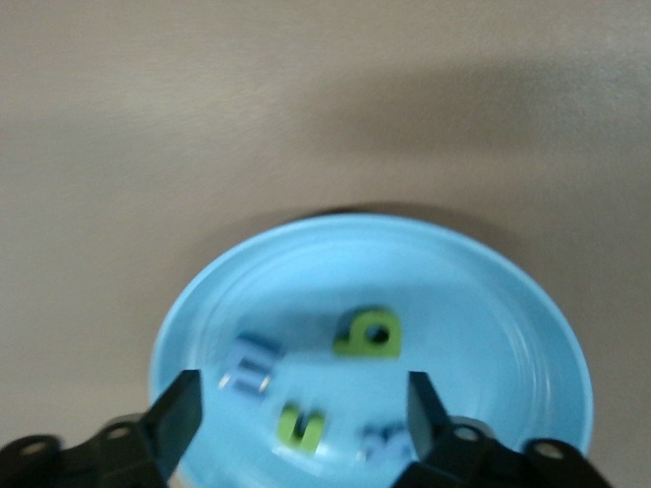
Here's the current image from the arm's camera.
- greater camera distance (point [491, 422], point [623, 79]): point [491, 422]
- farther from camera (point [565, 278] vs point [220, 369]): point [220, 369]
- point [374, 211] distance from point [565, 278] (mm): 91
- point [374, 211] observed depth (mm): 176
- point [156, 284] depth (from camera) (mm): 201
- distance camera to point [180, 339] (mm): 187
